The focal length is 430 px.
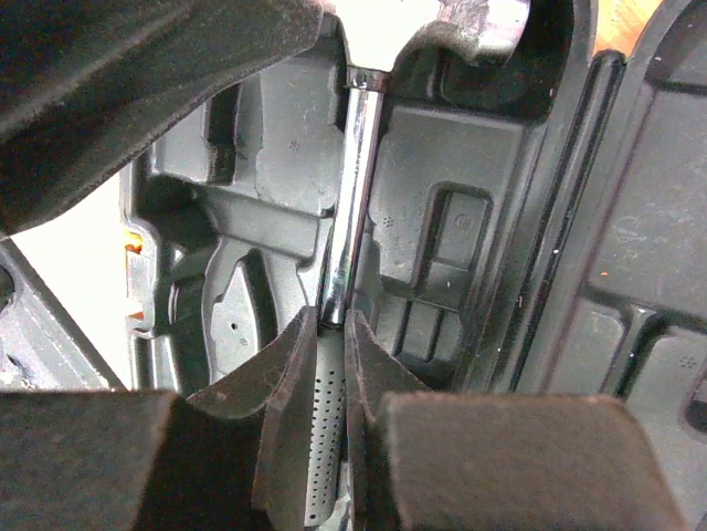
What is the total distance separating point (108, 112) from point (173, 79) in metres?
0.01

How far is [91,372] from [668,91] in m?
0.31

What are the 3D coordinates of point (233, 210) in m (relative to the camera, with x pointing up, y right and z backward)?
(0.021, -0.048, -0.178)

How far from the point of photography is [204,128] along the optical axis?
150mm

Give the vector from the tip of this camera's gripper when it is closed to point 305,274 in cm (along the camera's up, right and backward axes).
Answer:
(1.5, -1.1, -1.7)

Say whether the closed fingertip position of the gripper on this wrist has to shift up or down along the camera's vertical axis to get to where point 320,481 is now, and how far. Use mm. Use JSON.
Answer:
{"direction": "down", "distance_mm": 70}

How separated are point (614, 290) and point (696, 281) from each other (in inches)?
0.74

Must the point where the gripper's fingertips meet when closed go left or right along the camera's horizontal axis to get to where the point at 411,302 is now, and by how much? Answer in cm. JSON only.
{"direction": "right", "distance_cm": 2.9}

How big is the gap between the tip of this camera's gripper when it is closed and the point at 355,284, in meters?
0.01

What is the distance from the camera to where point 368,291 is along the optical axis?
157mm

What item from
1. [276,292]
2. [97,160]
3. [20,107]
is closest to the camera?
[20,107]

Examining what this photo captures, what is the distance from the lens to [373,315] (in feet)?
0.53

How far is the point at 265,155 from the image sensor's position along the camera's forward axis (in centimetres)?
14.1

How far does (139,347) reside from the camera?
18.7 cm

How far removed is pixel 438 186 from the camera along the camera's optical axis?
123 mm

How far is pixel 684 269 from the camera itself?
111 millimetres

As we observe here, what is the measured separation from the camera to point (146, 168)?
16.2cm

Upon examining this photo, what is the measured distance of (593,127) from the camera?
0.329 ft

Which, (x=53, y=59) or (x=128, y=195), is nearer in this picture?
(x=53, y=59)

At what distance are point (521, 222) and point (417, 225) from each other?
29mm

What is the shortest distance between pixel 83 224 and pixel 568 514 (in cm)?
26.0

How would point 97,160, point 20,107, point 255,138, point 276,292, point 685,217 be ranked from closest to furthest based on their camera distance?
point 20,107, point 97,160, point 685,217, point 255,138, point 276,292

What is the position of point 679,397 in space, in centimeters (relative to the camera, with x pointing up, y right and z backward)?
(-3.6, 8.8, -11.4)

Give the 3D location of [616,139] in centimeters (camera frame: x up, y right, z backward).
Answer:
(2.8, 6.2, -9.9)

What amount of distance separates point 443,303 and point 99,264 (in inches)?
7.64

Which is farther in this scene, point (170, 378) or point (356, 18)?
point (170, 378)

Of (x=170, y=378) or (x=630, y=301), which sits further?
(x=170, y=378)
